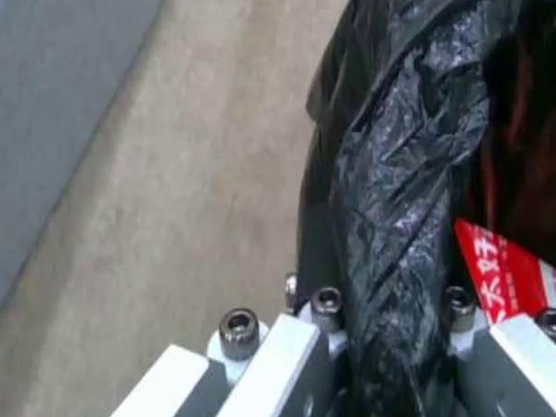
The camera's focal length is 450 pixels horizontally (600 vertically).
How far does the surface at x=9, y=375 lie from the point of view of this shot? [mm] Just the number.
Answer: 465
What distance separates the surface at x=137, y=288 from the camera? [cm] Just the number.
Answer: 47.9
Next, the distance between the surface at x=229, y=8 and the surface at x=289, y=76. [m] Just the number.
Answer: 0.124
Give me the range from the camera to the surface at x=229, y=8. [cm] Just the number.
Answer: 60.9
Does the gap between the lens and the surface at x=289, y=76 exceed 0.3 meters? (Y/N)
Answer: Y
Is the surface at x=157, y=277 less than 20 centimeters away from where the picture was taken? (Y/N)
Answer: N
